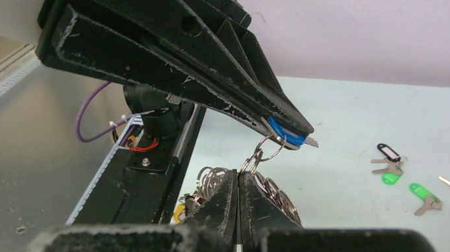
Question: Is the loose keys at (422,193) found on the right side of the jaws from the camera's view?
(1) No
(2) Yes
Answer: (2)

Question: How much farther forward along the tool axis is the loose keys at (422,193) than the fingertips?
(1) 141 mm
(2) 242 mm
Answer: (1)

